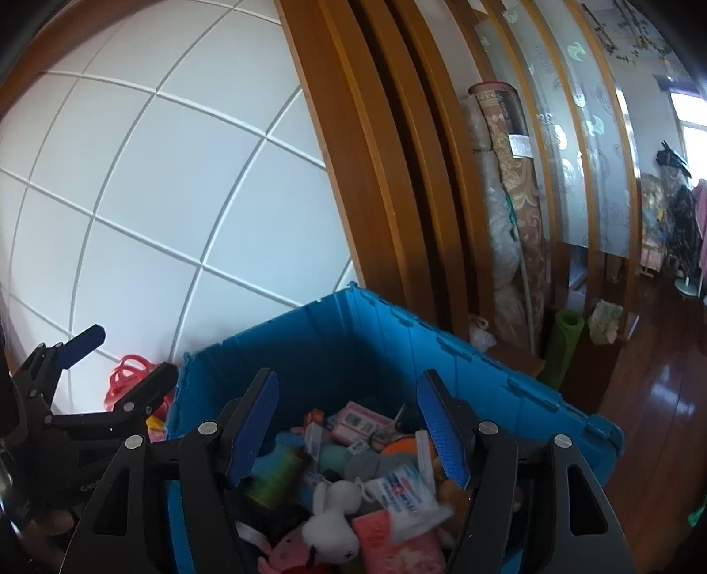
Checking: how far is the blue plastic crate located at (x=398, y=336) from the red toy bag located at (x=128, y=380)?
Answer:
Around 754 millimeters
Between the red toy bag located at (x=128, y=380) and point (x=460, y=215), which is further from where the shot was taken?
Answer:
Point (x=460, y=215)
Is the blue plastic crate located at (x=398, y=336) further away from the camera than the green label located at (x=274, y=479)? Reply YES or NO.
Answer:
YES
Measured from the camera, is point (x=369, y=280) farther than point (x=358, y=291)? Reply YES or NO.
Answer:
YES
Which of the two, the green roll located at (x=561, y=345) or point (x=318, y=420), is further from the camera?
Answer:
The green roll located at (x=561, y=345)
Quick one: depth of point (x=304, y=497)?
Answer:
Around 310 millimeters
